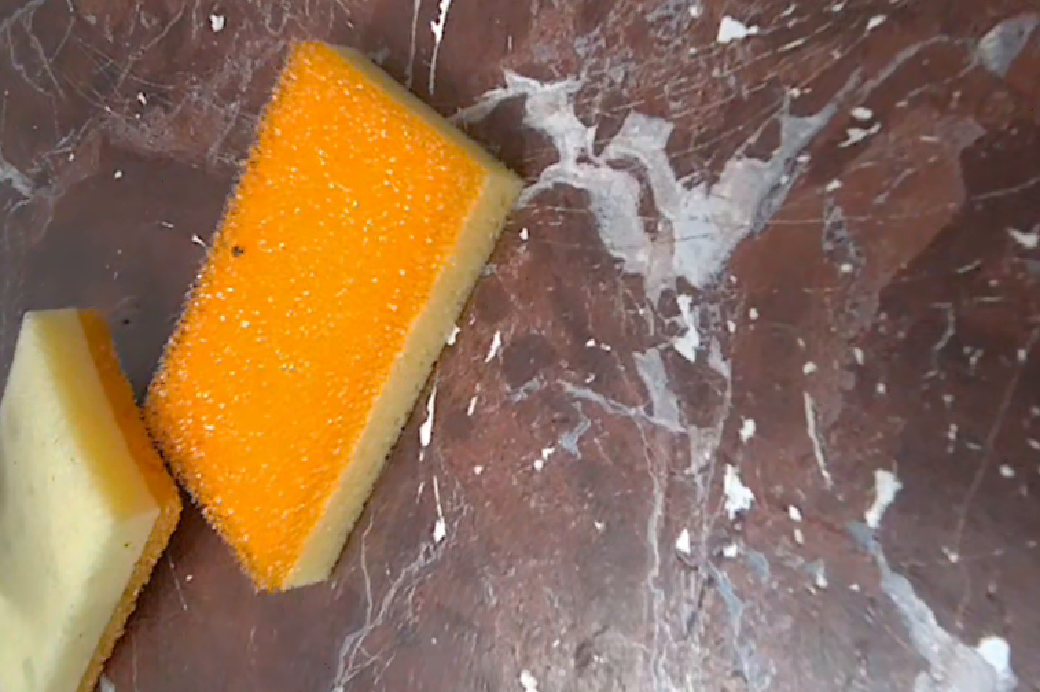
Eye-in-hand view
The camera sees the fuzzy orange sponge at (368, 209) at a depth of 0.219 m.
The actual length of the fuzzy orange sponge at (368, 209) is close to 0.116 m.
